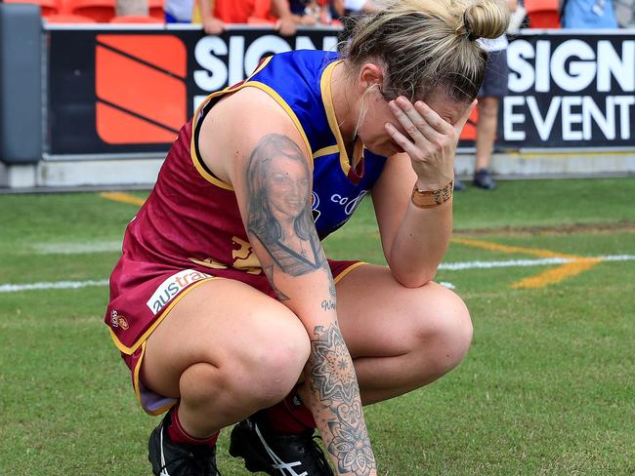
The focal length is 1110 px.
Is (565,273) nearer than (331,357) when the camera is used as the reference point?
No

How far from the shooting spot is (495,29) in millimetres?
2668

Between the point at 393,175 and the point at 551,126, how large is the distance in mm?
6529

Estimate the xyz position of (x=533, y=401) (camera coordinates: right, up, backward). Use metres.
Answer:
(0.74, -0.56, -3.80)

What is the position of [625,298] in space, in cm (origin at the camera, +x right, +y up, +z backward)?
(146, -29, -525)

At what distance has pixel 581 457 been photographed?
3281 millimetres

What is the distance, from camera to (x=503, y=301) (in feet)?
17.1

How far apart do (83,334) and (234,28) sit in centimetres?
467

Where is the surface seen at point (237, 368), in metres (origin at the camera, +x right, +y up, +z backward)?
(-0.19, -0.32, -2.70)

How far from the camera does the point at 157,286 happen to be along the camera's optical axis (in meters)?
2.97

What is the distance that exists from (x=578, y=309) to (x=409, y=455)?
6.41ft

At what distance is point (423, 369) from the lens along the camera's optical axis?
3088mm

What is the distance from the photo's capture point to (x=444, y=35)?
2.69m

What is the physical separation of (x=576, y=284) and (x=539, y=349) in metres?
1.29

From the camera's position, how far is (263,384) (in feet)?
8.90

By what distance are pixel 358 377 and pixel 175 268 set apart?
0.60 metres

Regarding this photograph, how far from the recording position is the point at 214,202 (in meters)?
3.00

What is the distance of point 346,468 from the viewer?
8.66 ft

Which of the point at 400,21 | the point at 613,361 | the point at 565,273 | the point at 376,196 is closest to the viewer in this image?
the point at 400,21

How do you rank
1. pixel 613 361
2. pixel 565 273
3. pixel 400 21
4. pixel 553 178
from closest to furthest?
pixel 400 21
pixel 613 361
pixel 565 273
pixel 553 178

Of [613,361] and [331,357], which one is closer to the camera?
[331,357]

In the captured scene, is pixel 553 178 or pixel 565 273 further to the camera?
pixel 553 178

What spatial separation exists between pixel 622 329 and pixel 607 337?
176 mm
